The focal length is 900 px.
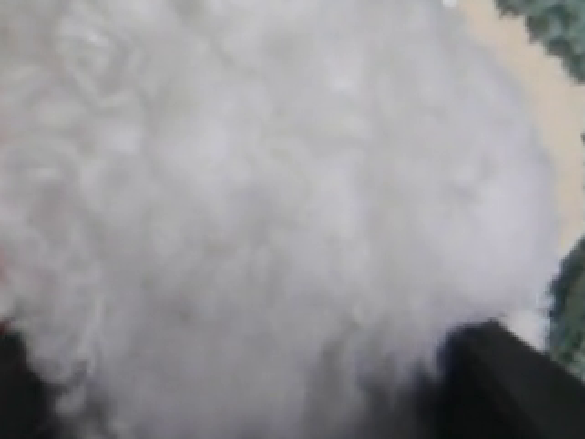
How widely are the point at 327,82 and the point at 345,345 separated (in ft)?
0.10

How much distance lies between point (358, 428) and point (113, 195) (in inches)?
1.52

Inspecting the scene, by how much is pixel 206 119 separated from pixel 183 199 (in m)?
0.01

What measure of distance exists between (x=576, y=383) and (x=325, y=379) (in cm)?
2.7

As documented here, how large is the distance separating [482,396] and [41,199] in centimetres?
5.3

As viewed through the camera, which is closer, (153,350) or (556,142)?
(153,350)

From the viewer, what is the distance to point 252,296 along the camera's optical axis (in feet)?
0.34

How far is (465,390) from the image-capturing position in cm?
9.6

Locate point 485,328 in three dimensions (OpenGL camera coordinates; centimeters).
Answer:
(2.1, -1.2, -10.3)

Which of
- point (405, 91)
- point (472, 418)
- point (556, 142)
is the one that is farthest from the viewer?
point (556, 142)

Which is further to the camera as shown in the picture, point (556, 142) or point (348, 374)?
point (556, 142)

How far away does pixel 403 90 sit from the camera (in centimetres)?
11.4

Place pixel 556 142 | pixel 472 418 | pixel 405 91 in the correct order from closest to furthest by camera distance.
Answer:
1. pixel 472 418
2. pixel 405 91
3. pixel 556 142

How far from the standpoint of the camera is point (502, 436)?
86 millimetres

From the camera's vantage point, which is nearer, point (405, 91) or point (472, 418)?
point (472, 418)

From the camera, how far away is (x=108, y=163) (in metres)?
0.10

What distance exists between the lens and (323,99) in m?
0.11

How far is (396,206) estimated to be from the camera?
0.11 m

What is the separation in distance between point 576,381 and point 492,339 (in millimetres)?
11

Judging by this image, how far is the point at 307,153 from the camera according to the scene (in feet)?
0.35

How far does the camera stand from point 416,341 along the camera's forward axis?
0.344ft

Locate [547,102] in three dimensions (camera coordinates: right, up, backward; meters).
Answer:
(0.107, 0.050, -0.390)

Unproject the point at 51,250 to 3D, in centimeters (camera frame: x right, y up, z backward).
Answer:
(-2.8, -0.4, -10.4)
